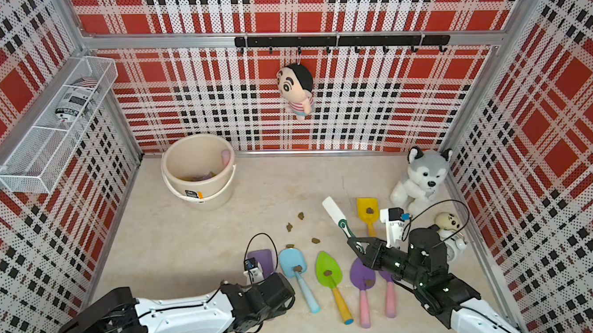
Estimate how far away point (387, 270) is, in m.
0.702
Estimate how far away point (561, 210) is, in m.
0.766
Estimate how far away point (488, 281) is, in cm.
93.5
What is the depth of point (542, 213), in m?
0.821
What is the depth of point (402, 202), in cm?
106.3
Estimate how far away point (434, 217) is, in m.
1.039
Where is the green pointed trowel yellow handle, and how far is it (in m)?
(328, 268), 0.938 m
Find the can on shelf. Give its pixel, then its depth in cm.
(72, 104), 78.0 cm
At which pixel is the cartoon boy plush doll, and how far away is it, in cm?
(295, 82), 92.0 cm
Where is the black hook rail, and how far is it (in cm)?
(298, 40), 90.2 cm
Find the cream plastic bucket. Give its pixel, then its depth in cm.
(191, 163), 100.4 cm
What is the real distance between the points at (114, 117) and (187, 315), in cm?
83.1
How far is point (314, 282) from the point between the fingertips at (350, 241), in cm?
19.7
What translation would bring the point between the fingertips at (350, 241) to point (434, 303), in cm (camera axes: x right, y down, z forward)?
10.7, 7.5, -21.0
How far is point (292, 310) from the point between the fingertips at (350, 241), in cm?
24.9
